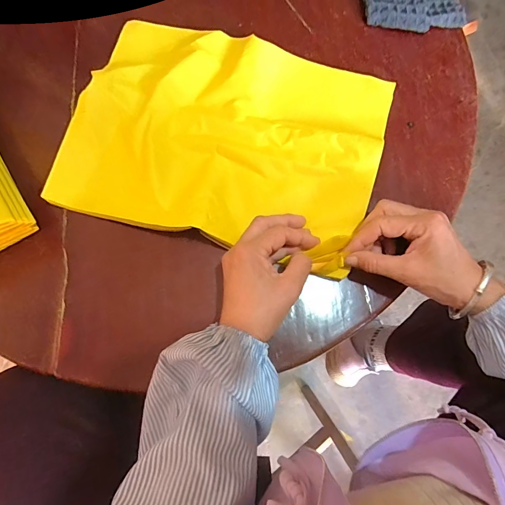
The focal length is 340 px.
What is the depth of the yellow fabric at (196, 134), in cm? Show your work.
Endpoints: (76, 104), (374, 182)
Actual size: about 35.1 cm
Apparent size = sqrt((374 - 76)^2 + (182 - 104)^2) = 308 px
Depth = focal length * actual size / apparent size = 340 * 35.1 / 308 = 38.7 cm
